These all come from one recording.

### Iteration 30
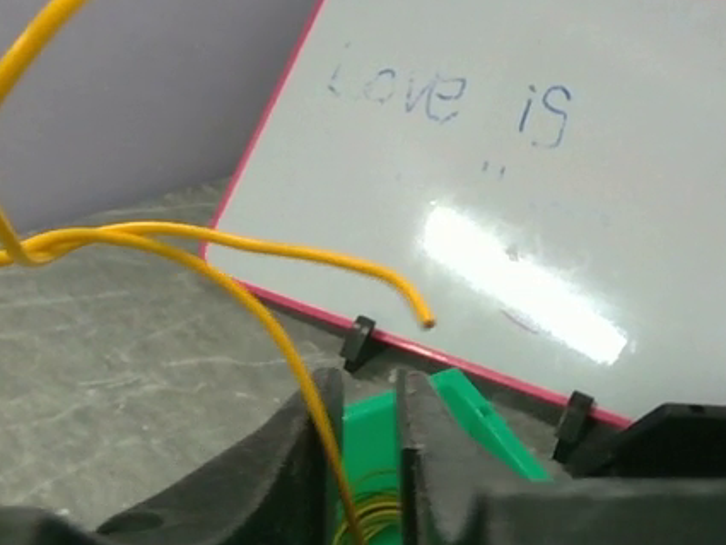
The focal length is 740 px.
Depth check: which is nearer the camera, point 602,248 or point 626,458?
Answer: point 626,458
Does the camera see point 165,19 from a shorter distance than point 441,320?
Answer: no
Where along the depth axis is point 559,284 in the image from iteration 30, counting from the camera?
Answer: around 0.467 metres

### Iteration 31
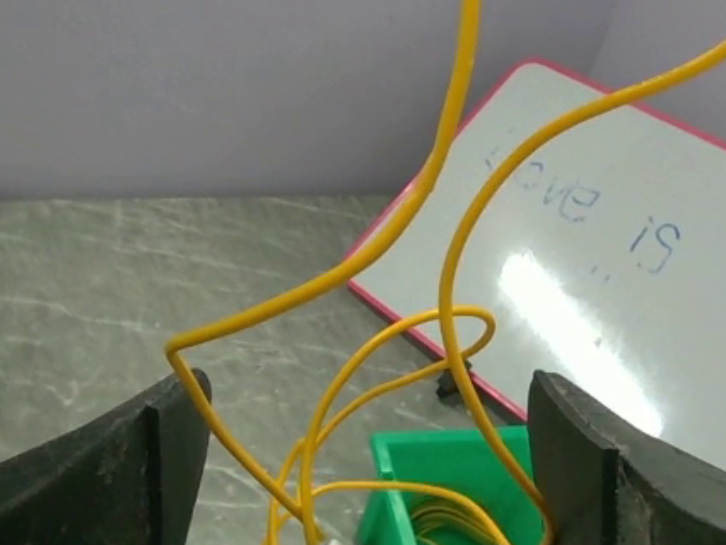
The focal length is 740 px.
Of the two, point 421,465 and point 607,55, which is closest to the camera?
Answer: point 421,465

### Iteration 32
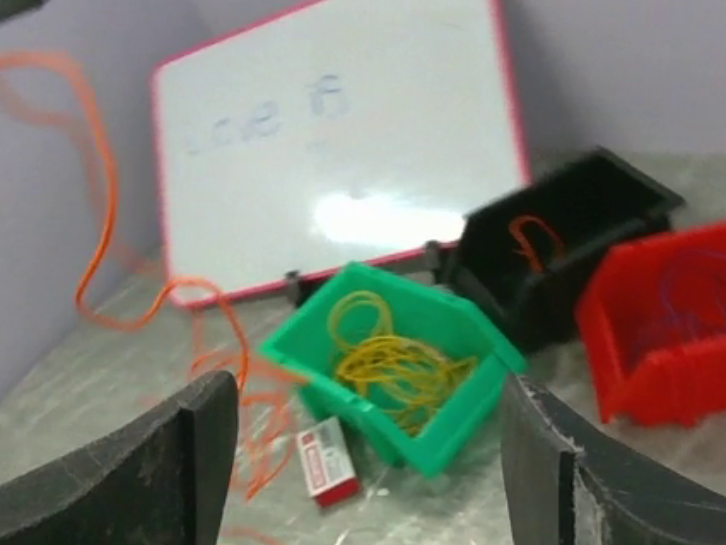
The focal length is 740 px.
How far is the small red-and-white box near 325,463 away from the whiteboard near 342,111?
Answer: around 0.367 metres
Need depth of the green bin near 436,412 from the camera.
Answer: around 0.536 metres
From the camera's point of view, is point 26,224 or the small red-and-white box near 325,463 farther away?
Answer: point 26,224
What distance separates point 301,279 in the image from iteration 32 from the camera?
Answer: around 0.763 metres
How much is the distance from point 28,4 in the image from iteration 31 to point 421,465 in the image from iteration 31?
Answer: around 0.501 metres
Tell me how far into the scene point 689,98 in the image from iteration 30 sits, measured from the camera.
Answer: around 0.475 metres
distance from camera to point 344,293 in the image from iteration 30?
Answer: around 0.528 metres
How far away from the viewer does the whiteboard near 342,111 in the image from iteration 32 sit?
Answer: around 0.768 metres
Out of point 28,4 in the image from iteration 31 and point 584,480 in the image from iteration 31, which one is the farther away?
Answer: point 28,4 in the image from iteration 31
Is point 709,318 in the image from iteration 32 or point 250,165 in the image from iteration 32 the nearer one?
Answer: point 709,318 in the image from iteration 32
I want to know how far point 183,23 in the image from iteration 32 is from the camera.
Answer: around 1.017 metres
